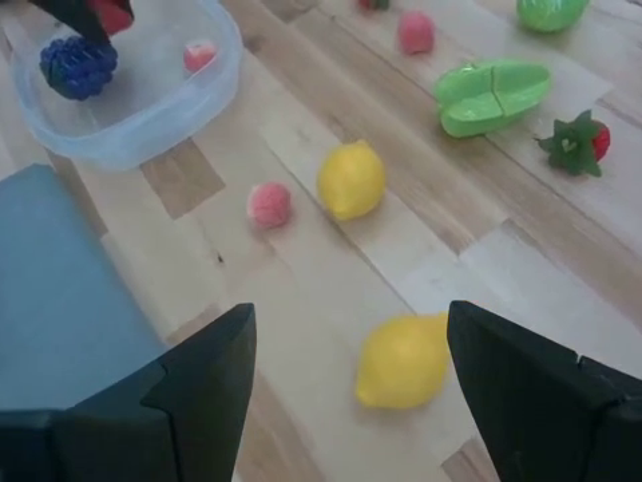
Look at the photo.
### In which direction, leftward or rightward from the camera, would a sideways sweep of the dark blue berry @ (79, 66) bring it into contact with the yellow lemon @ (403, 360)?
Rightward.

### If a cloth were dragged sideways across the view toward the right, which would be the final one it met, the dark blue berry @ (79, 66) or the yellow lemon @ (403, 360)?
The yellow lemon.

